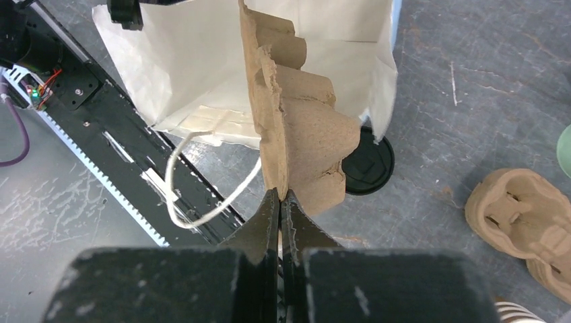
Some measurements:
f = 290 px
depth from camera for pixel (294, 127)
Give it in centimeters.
Around 13.9 cm.
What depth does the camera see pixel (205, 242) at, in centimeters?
Around 47.2 cm.
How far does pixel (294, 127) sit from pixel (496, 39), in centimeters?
Around 48.0 cm.
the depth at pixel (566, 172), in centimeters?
Around 43.9 cm.
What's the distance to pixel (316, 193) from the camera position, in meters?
Around 0.162 m.
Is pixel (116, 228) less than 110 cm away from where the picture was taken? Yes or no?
Yes.
